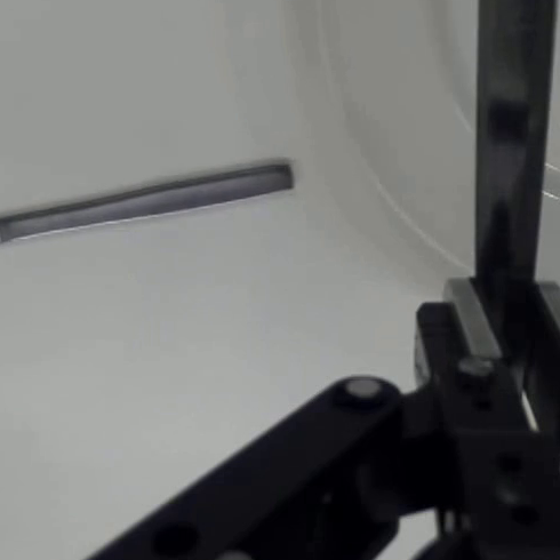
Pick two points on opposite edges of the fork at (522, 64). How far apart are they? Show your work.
Real size ≈ 1.4 cm
Opposite edges: (477, 62), (552, 66)
Size in the image = √((552 − 477)² + (66 − 62)²) = 75 px
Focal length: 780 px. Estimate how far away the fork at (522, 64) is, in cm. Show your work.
Depth = focal length × real size ÷ size in the image = 780 × 1.4 ÷ 75 = 14.6 cm
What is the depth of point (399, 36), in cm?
26.3
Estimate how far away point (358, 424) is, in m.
0.11
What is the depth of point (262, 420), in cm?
33.9
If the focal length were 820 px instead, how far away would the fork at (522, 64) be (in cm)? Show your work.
Depth = focal length × real size ÷ size in the image = 820 × 1.4 ÷ 75 = 15.3 cm
